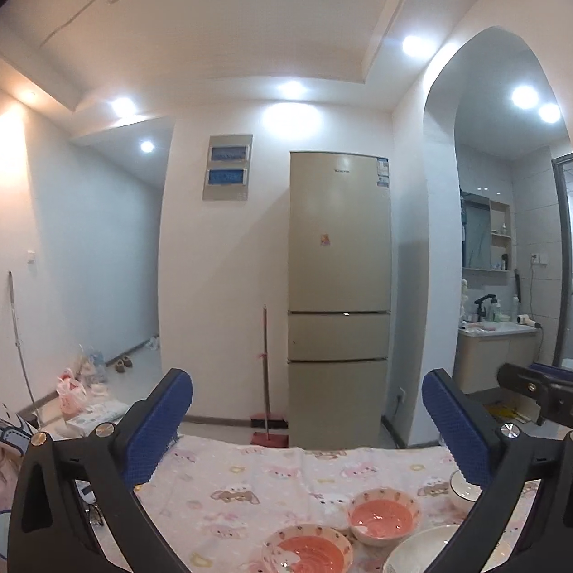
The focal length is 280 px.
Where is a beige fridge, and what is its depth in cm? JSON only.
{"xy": [339, 255], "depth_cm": 133.8}
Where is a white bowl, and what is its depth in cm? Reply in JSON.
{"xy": [462, 502], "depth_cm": 31.4}
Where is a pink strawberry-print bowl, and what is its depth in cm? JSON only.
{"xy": [381, 516], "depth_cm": 35.1}
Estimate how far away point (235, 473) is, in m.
0.484
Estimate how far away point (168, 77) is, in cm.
133.6
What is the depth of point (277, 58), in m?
1.365
